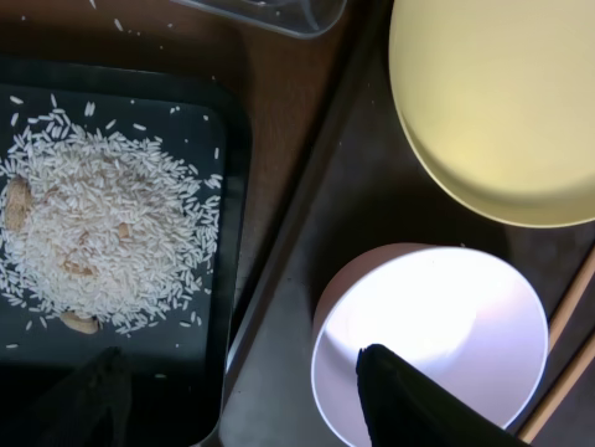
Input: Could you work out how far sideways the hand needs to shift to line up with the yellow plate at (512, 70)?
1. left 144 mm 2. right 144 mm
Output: 2. right 144 mm
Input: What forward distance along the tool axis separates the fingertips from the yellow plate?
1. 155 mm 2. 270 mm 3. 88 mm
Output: 1. 155 mm
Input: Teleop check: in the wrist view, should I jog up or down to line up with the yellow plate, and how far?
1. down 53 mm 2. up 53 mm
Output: 2. up 53 mm
